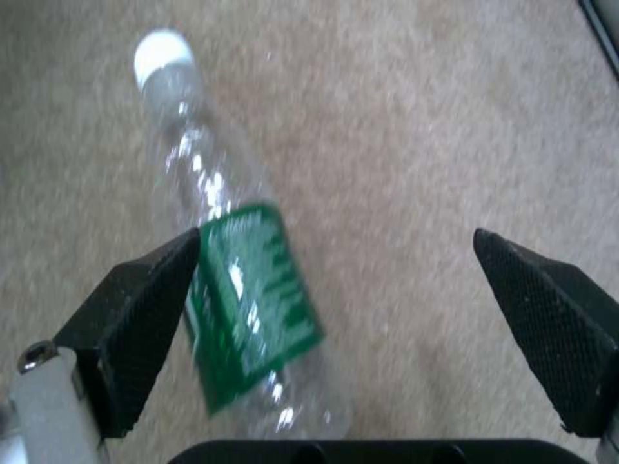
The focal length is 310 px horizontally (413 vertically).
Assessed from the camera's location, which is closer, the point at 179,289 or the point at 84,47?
the point at 179,289

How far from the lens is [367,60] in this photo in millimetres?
268

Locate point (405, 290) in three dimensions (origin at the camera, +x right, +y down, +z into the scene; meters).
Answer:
(0.068, 0.031, 0.227)

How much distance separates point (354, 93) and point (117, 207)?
182 mm

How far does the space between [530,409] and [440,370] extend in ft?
0.26

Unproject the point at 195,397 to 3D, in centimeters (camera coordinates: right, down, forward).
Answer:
(-6.7, 7.1, 18.1)

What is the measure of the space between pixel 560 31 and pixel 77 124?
0.48 m

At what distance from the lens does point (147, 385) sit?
0.08 m

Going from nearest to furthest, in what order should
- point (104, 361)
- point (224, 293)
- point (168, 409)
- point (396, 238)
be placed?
1. point (104, 361)
2. point (224, 293)
3. point (168, 409)
4. point (396, 238)

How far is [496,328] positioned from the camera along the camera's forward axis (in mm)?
242

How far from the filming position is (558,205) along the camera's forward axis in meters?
0.29

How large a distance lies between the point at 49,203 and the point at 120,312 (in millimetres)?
152

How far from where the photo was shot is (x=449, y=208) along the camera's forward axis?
0.835 feet

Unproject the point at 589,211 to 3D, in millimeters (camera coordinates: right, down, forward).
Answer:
(269, -16, 301)

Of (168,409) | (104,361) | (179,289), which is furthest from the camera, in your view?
(168,409)

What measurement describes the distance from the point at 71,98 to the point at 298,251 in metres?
0.16

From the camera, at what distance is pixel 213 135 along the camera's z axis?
15.8cm

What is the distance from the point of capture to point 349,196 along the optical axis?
0.23m

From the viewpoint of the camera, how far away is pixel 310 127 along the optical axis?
23.7cm

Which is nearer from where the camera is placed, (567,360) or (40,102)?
(567,360)

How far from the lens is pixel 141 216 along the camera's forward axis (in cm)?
19.1

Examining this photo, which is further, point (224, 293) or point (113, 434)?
point (224, 293)

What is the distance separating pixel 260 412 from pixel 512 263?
0.10 meters
